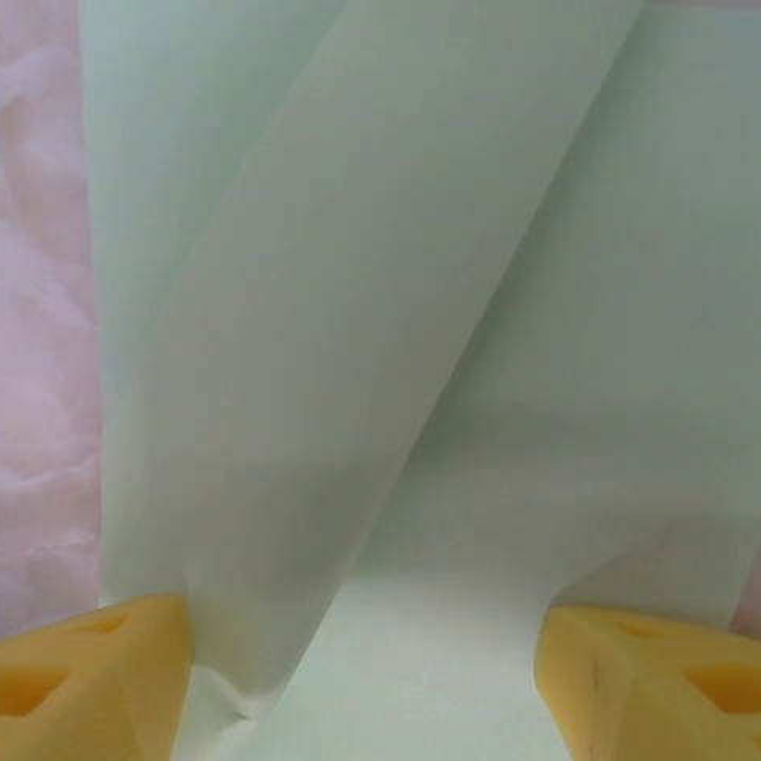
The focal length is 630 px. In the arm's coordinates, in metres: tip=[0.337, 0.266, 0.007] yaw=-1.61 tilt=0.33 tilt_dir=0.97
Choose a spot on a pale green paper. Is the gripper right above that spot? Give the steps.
Pale green paper: at (603, 452)
Spot straight below the gripper: (378, 620)
Error right in the image ≈ 0.029 m
Error up in the image ≈ 0.031 m
Image right, in the arm's axes = (cos(yaw), sin(yaw)) = (cos(-1.61), sin(-1.61)) = (-0.039, -0.999)
Image up, in the arm's axes = (-sin(yaw), cos(yaw)) = (0.999, -0.039)
Move = error right * image right + error up * image up = 0.029 * (-0.039, -0.999) + 0.031 * (0.999, -0.039) = (0.030, -0.030) m
Goal = tip + move = (0.337, 0.266) + (0.030, -0.030) = (0.367, 0.236) m
Distance to move = sqrt(0.030^2 + (-0.030)^2) = 0.042 m
Lined up (within 0.02 m)? 0.042 >= 0.02, so no
